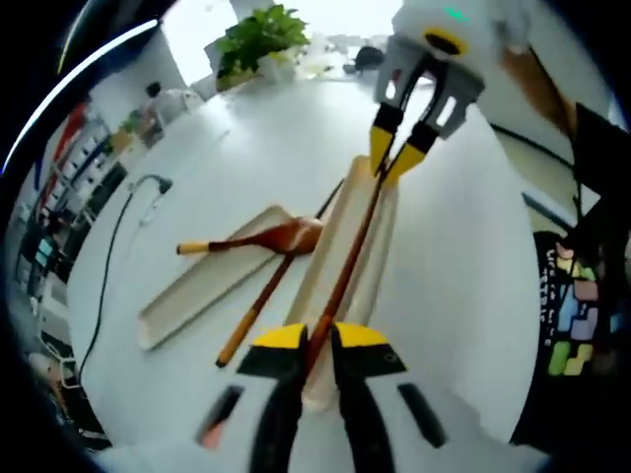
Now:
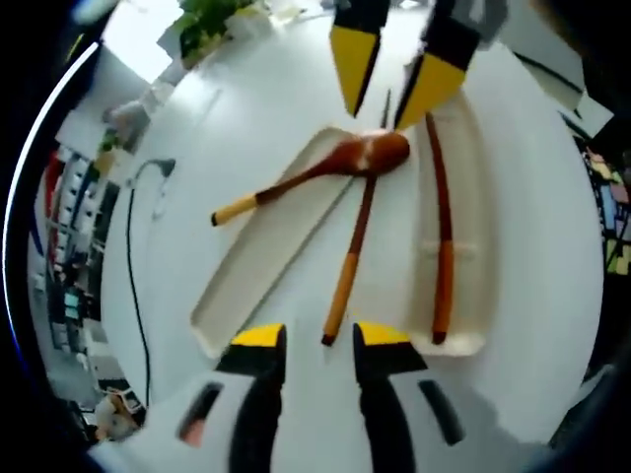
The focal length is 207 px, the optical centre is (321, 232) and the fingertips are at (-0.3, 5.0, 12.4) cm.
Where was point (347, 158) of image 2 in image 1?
[276, 237]
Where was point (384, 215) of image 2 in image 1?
[285, 288]
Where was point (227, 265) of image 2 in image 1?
[177, 285]
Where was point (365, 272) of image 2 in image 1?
[258, 326]
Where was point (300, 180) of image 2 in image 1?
[241, 243]
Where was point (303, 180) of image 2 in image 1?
[243, 244]
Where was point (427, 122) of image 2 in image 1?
[367, 215]
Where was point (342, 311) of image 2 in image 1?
[235, 348]
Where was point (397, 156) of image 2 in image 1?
[315, 245]
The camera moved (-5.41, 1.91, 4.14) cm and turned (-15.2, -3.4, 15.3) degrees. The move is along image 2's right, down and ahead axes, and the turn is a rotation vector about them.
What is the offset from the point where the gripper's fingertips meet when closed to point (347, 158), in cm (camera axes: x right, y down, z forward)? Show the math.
Same point in image 1: (276, 237)
Lens distortion: small
With the camera's turn undone = (276, 237) rotated by (15.2, 3.4, -15.3) degrees = (283, 192)
Disparity in x = 283 − 347 = -64 px
Pixels from centre = 283 − 321 = -38 px
Depth = (focal length × move right − pixels from centre × move ahead) ÷ disparity = (207 × (-5.41) − (-38) × 4.14) ÷ (-64) = (-1119.87 − (-157.32)) ÷ (-64) = -962.55 ÷ (-64) = 15.0 cm
Right of the camera ≈ 2.0 cm
Down from the camera ≈ -5.7 cm
From the fingertips = (right, down, depth) − fingertips = (2.0, -5.7, 15.0) − (-0.3, 5.0, 12.4) = (2.3, -10.7, 2.6) cm
Between the fingers? no
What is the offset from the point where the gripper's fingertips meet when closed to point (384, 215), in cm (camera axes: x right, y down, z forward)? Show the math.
Same point in image 1: (285, 288)
Lens distortion: small
With the camera's turn undone = (285, 288) rotated by (15.2, 3.4, -15.3) degrees = (307, 238)
Disparity in x = 307 − 384 = -77 px
Pixels from centre = 307 − 321 = -14 px
Depth = (focal length × move right − pixels from centre × move ahead) ÷ disparity = (207 × (-5.41) − (-14) × 4.14) ÷ (-77) = (-1119.87 − (-57.96)) ÷ (-77) = -1061.91 ÷ (-77) = 13.8 cm
Right of the camera = (x − centre x) × depth ÷ focal length = (384 − 321) × 13.8 ÷ 207 = 4.2 cm
Down from the camera = (y − centre y) × depth ÷ focal length = (215 − 232) × 13.8 ÷ 207 = -1.1 cm
From the fingertips = (right, down, depth) − fingertips = (4.2, -1.1, 13.8) − (-0.3, 5.0, 12.4) = (4.5, -6.1, 1.4) cm
Between the fingers? no
